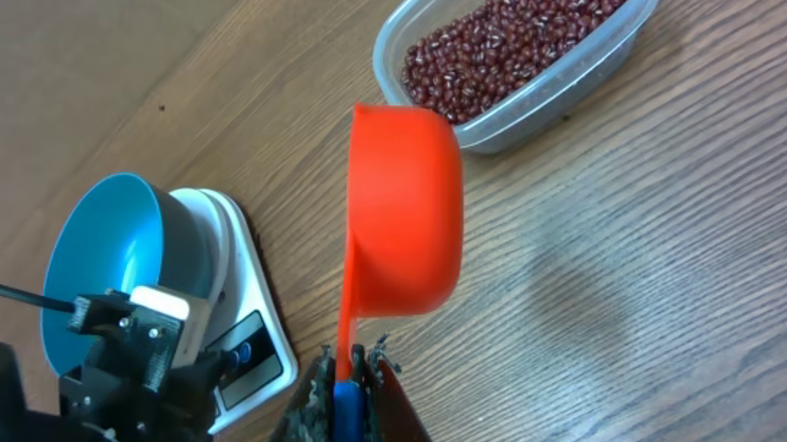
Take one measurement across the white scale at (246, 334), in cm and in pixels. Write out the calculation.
True size ≈ 19.0 cm
Edge pixels: (220, 193), (255, 406)
Size in the image = sqrt((255 - 220)^2 + (406 - 193)^2) = 216 px
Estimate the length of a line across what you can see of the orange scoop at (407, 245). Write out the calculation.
True size ≈ 2.5 cm
Edge pixels: (346, 242), (462, 249)
Size in the image = sqrt((462 - 346)^2 + (249 - 242)^2) = 116 px
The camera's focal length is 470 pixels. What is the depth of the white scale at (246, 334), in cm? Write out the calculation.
Depth = focal length * true size / size in the image = 470 * 19.0 / 216 = 41.3 cm
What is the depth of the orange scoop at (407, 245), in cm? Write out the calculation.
Depth = focal length * true size / size in the image = 470 * 2.5 / 116 = 10.1 cm
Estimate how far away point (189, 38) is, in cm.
57.3
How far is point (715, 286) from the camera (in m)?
0.241
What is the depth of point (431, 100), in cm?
29.4
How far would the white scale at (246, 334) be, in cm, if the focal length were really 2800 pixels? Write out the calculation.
Depth = focal length * true size / size in the image = 2800 * 19.0 / 216 = 246.3 cm
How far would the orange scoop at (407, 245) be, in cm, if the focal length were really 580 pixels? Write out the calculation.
Depth = focal length * true size / size in the image = 580 * 2.5 / 116 = 12.5 cm
